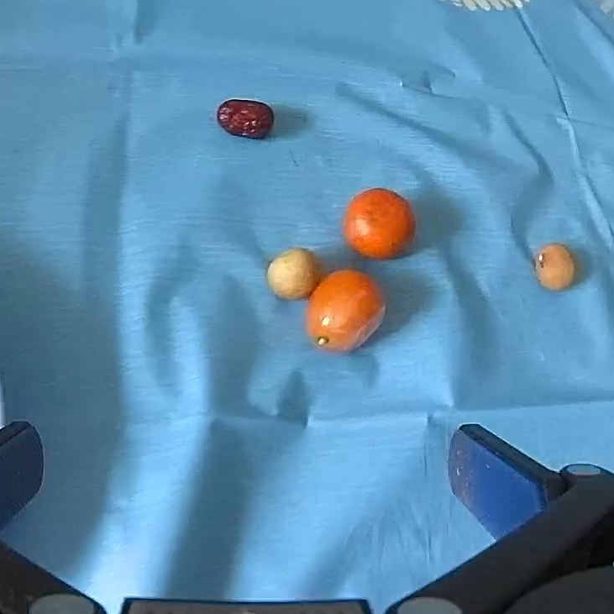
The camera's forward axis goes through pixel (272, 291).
Input: What would the coordinates of the dark red date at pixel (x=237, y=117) be in the camera's reference frame (x right, y down, z forward), in mm?
Output: (-7, -90, 341)
